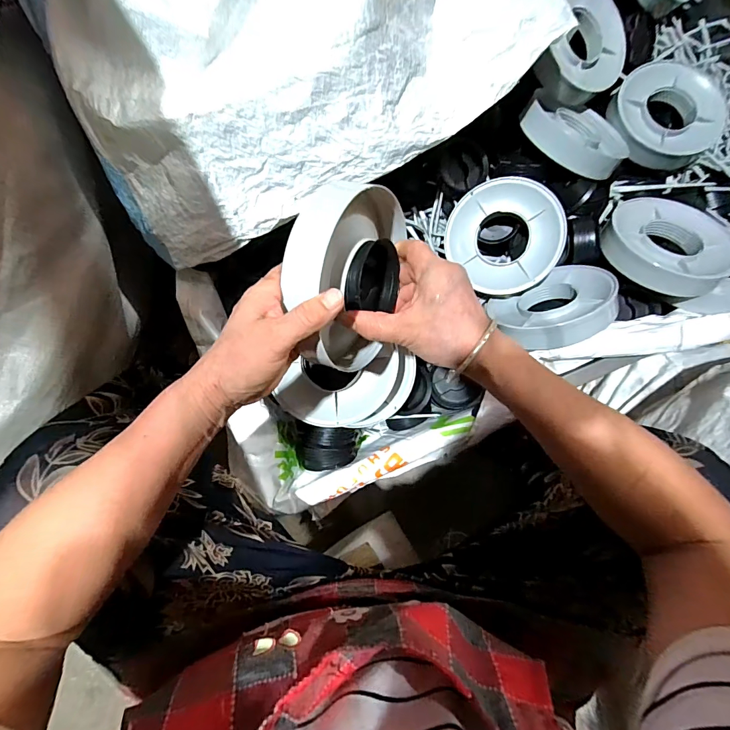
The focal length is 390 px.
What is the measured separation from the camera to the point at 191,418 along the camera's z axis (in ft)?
0.85

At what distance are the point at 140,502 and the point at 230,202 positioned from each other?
30.9cm

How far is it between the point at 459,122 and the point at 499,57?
84 mm

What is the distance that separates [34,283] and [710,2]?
42.10 inches

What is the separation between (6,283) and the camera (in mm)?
390

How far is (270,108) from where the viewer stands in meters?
0.37

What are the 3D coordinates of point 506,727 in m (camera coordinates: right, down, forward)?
(0.070, 0.179, 0.190)

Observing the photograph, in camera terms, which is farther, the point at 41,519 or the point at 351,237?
the point at 351,237

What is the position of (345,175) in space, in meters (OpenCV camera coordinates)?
(-0.022, -0.212, 0.430)

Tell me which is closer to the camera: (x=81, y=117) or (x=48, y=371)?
(x=81, y=117)

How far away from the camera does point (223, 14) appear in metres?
0.36

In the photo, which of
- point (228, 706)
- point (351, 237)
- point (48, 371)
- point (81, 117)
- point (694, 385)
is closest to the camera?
point (228, 706)

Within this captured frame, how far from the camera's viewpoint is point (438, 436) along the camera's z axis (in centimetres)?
51.4

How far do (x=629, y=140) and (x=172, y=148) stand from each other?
0.64 metres

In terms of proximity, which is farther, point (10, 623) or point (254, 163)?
point (254, 163)

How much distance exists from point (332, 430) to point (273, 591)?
201 mm

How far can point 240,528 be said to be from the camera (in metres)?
0.37

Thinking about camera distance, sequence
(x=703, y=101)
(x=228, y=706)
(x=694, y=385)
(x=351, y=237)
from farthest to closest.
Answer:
(x=703, y=101) > (x=694, y=385) > (x=351, y=237) > (x=228, y=706)

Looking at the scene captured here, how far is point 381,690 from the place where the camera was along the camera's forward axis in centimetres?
22.3

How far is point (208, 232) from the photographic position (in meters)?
0.43

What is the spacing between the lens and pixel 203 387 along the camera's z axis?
0.843ft

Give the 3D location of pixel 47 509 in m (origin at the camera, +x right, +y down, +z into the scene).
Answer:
(-0.197, 0.090, 0.239)

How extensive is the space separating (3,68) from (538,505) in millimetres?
669
